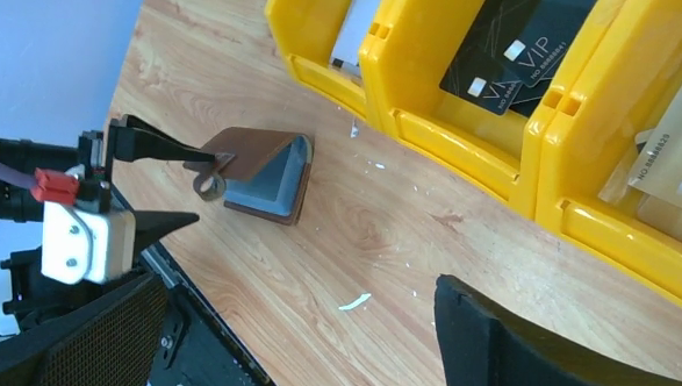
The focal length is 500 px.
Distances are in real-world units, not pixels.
Tell me the distance between the spot at pixel (380, 122) and the spot at pixel (647, 20). Use a full sentence.
The real-world distance between the spot at pixel (380, 122) and the spot at pixel (647, 20) is approximately 165 mm.
Which sits closer to the camera, the spot at pixel (380, 122) or the spot at pixel (647, 20), in this frame? Use a full sentence.
Between the spot at pixel (647, 20) and the spot at pixel (380, 122), the nearer to the camera turns out to be the spot at pixel (647, 20).
Give me the range from the camera to the spot at pixel (41, 73). Use a full sentence.
In this image, the depth of the spot at pixel (41, 73) is roughly 695 mm.
Along the viewing direction, how far away is the spot at pixel (55, 166)? Use a full sentence.
The spot at pixel (55, 166) appears at a camera distance of 331 mm.
How far is the spot at pixel (475, 235) from me, looking through this camera? Use a full sentence.
Along the camera's viewing axis, the spot at pixel (475, 235) is 325 mm out.
how far between the spot at pixel (475, 235) and the spot at pixel (41, 73)
Use a full sentence.
Measured in 3D, the distance from the spot at pixel (475, 235) to the spot at pixel (41, 73) is 660 mm.
Distance of the spot at pixel (552, 274) from the lens? Use a full sentence.
By my estimate, the spot at pixel (552, 274) is 290 mm from the camera.
